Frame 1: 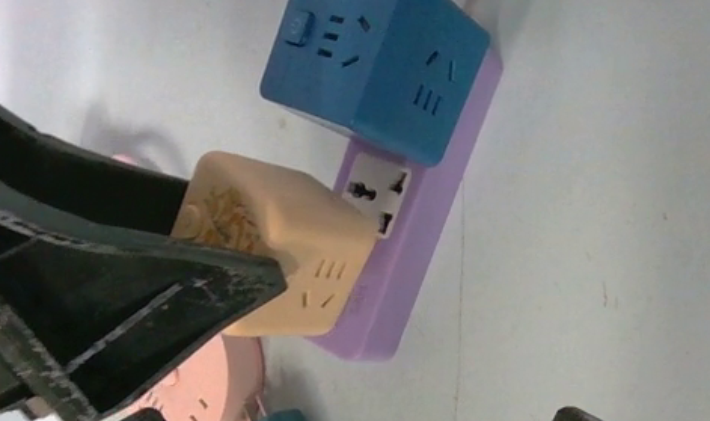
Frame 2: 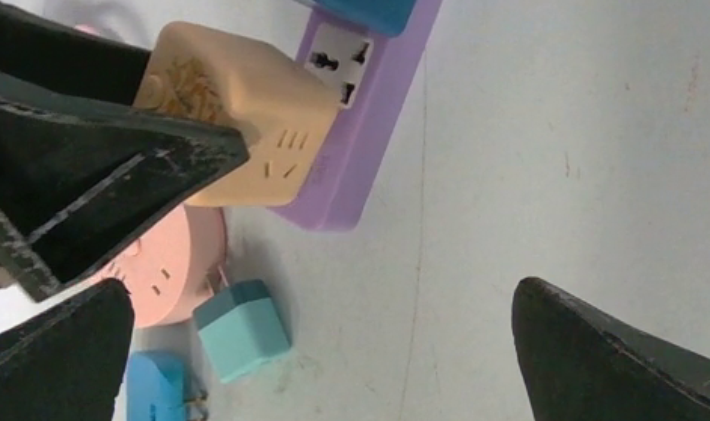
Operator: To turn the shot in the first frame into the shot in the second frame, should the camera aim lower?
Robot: Yes
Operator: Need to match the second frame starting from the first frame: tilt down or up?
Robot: Down
